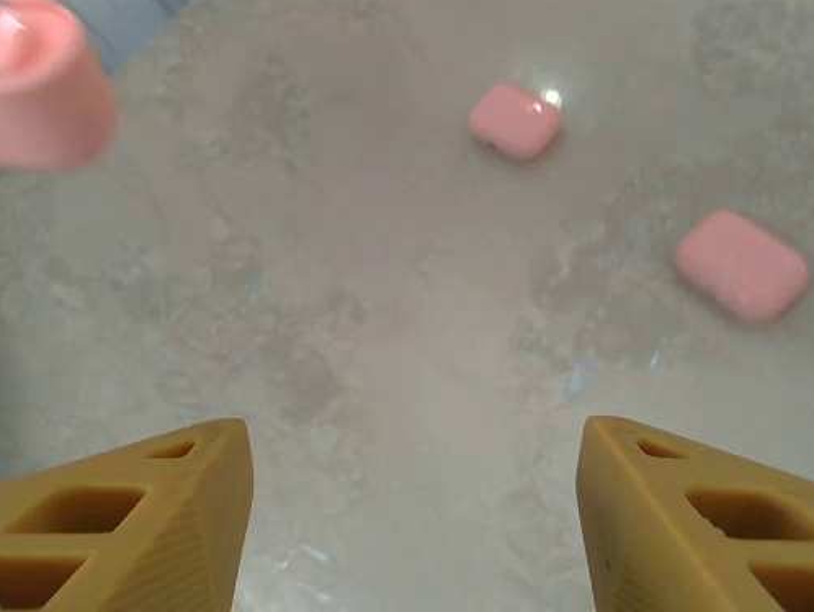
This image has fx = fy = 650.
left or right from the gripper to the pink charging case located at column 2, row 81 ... Left.
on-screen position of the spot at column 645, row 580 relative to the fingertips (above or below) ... Below.
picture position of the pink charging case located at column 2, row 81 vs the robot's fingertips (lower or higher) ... Higher.
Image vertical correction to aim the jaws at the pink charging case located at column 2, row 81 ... Up.
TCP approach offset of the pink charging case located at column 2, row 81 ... 32 mm.
